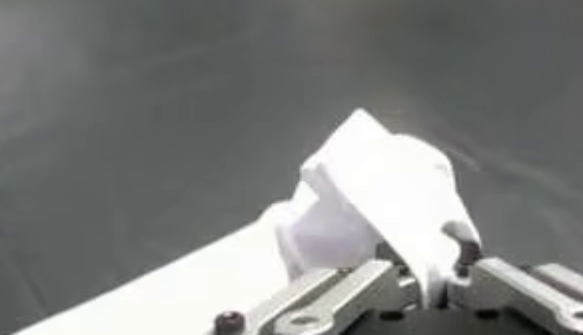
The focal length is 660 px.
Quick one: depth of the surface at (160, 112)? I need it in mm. 409 mm.
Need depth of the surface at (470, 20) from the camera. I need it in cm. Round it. 53 cm.
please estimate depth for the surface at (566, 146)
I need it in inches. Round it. 16 in.
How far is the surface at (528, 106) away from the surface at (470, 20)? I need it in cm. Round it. 12 cm.
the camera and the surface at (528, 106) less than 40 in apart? Yep.
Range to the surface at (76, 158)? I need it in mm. 375 mm.
